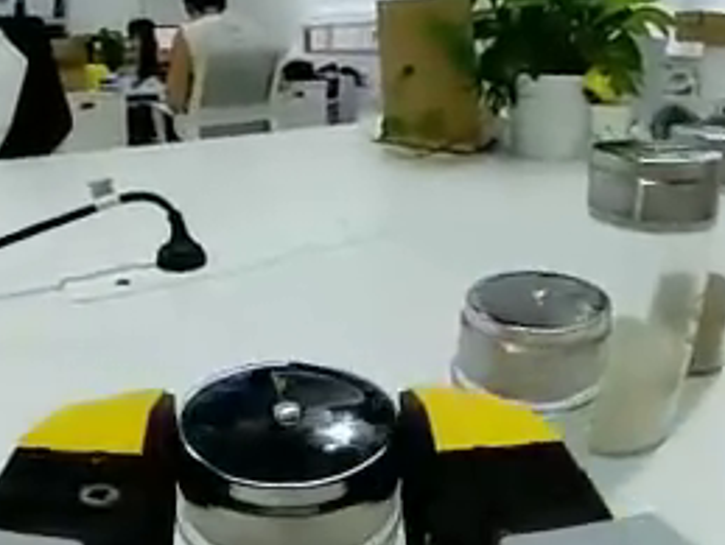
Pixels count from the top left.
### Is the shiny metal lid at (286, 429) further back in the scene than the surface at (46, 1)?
No.

